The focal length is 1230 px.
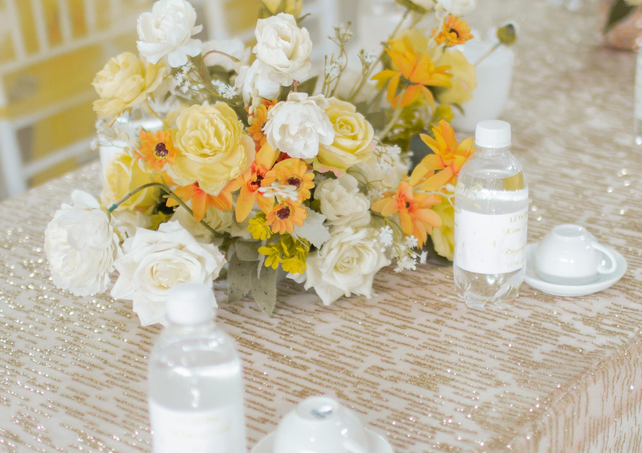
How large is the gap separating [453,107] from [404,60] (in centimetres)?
29

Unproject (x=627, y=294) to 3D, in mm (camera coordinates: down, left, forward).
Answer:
(66, -297, 1175)

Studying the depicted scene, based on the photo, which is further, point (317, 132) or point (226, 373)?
point (317, 132)

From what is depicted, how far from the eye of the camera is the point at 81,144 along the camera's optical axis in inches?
94.5

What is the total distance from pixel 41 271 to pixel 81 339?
0.17 meters

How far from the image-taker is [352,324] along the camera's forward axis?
116 cm

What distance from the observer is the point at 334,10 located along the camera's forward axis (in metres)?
2.72

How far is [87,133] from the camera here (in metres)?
2.45

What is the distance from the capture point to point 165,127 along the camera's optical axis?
1108mm

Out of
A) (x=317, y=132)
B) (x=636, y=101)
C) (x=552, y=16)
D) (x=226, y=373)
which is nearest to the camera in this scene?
(x=226, y=373)

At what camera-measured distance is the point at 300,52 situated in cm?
106

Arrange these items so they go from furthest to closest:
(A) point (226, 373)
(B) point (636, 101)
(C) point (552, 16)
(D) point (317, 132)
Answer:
1. (C) point (552, 16)
2. (B) point (636, 101)
3. (D) point (317, 132)
4. (A) point (226, 373)

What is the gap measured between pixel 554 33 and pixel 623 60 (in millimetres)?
172

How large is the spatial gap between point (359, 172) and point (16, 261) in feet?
1.40

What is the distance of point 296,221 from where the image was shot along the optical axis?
1.06 meters

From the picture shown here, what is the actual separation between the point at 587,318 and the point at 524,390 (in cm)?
14

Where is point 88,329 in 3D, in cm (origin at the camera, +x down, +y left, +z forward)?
(10, 22, 120)

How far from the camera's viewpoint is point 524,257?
3.71 ft

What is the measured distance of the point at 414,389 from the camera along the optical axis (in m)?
1.05

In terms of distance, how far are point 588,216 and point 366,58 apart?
0.32 m

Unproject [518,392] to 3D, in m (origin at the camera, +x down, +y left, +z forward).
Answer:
(0.14, -0.17, 1.03)

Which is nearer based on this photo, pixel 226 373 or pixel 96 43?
pixel 226 373

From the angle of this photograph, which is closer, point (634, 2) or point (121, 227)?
point (121, 227)
